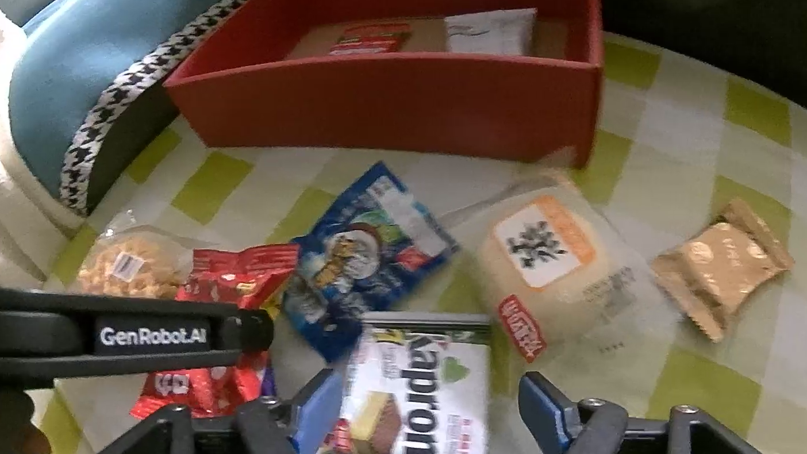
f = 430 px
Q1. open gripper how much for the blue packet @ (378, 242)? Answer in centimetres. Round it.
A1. 9 cm

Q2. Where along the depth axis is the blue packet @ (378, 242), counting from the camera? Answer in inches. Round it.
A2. 8 in

